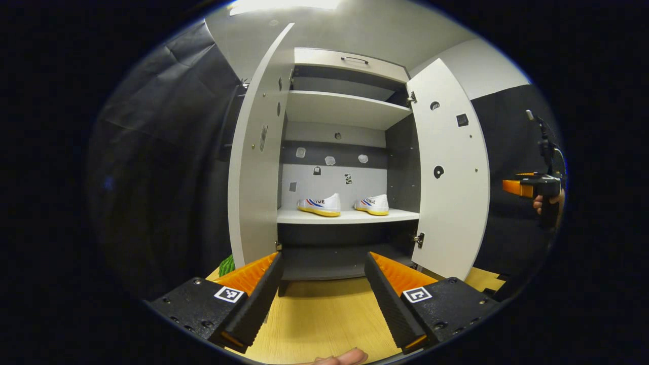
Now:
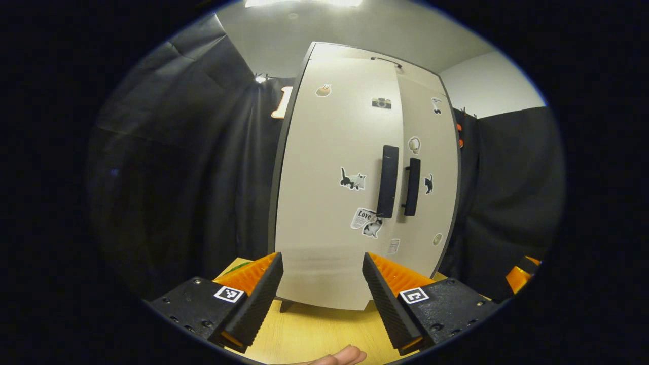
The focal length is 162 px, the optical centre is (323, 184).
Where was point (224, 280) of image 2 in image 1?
on the gripper
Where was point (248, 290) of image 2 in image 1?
on the gripper
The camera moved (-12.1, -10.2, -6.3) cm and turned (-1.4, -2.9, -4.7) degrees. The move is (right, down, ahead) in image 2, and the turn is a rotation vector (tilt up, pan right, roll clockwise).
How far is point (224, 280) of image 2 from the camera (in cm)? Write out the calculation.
Match in image 1: it moves with the camera, so can't triangulate
Estimated depth ≈ 8.1 cm
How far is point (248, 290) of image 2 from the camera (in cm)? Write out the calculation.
Match in image 1: it moves with the camera, so can't triangulate
Estimated depth ≈ 7.9 cm
